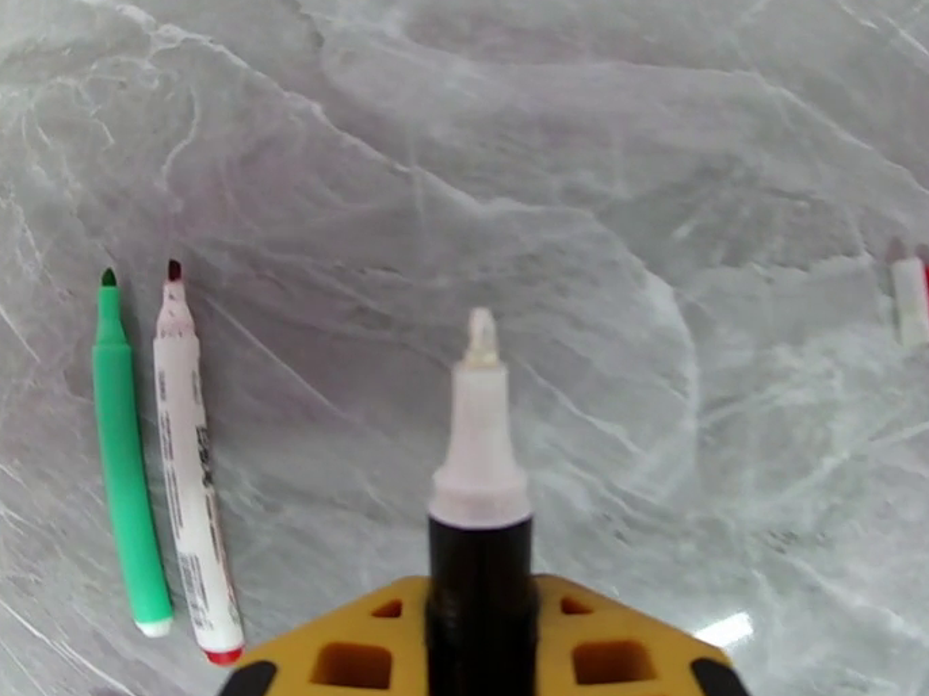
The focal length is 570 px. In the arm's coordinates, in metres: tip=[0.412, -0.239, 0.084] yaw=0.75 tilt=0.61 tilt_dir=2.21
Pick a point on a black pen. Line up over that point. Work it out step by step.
Black pen: pixel (480, 572)
Where the gripper would land: (502, 600)
Gap right in the image ≈ -0.005 m
Gap up in the image ≈ 0.013 m
Image right, in the arm's axes = (cos(yaw), sin(yaw)) = (cos(0.75), sin(0.75)) = (0.732, 0.682)
Image up, in the arm's axes = (-sin(yaw), cos(yaw)) = (-0.682, 0.732)
Move = gap right · image right + gap up · image up = -0.005 · (0.732, 0.682) + 0.013 · (-0.682, 0.732) = (-0.013, 0.006) m
Target = tip + move = (0.412, -0.239) + (-0.013, 0.006) = (0.399, -0.233) m
Length of the move = √((-0.013)² + 0.006²) = 0.014 m
Lined up to begin with (within 0.02 m)? 0.014 < 0.02, so yes
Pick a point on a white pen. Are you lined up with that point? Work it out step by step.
White pen: pixel (192, 463)
Where the gripper would land: (502, 600)
Gap right in the image ≈ -0.085 m
Gap up in the image ≈ 0.013 m
Image right, in the arm's axes = (cos(yaw), sin(yaw)) = (cos(0.75), sin(0.75)) = (0.732, 0.682)
Image up, in the arm's axes = (-sin(yaw), cos(yaw)) = (-0.682, 0.732)
Move = gap right · image right + gap up · image up = -0.085 · (0.732, 0.682) + 0.013 · (-0.682, 0.732) = (-0.071, -0.048) m
Target = tip + move = (0.412, -0.239) + (-0.071, -0.048) = (0.341, -0.287) m
Length of the move = √((-0.071)² + (-0.048)²) = 0.086 m
Lined up (within 0.02 m)? 0.086 ≥ 0.02, so no
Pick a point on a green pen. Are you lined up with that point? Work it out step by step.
Green pen: pixel (127, 463)
Where the gripper would land: (502, 600)
Gap right in the image ≈ -0.110 m
Gap up in the image ≈ 0.011 m
Image right, in the arm's axes = (cos(yaw), sin(yaw)) = (cos(0.75), sin(0.75)) = (0.732, 0.682)
Image up, in the arm's axes = (-sin(yaw), cos(yaw)) = (-0.682, 0.732)
Move = gap right · image right + gap up · image up = -0.110 · (0.732, 0.682) + 0.011 · (-0.682, 0.732) = (-0.088, -0.067) m
Target = tip + move = (0.412, -0.239) + (-0.088, -0.067) = (0.324, -0.306) m
Length of the move = √((-0.088)² + (-0.067)²) = 0.111 m
Lined up (within 0.02 m)? 0.111 ≥ 0.02, so no
